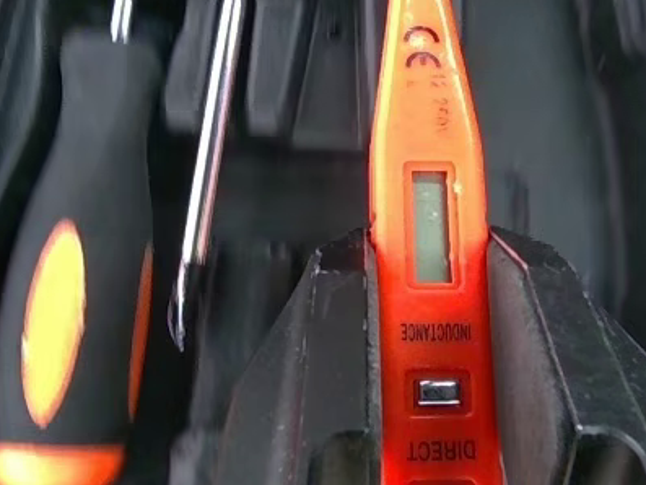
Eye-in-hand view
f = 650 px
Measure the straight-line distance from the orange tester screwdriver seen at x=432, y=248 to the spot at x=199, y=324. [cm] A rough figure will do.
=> around 5 centimetres
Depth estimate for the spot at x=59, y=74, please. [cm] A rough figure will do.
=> around 12 centimetres
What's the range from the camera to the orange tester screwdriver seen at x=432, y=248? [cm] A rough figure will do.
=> around 9 centimetres
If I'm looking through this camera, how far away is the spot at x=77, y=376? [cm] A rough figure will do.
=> around 11 centimetres
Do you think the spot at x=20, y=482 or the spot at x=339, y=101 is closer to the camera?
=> the spot at x=20, y=482
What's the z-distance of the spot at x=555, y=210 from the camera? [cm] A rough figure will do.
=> around 12 centimetres
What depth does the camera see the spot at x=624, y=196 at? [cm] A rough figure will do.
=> around 12 centimetres
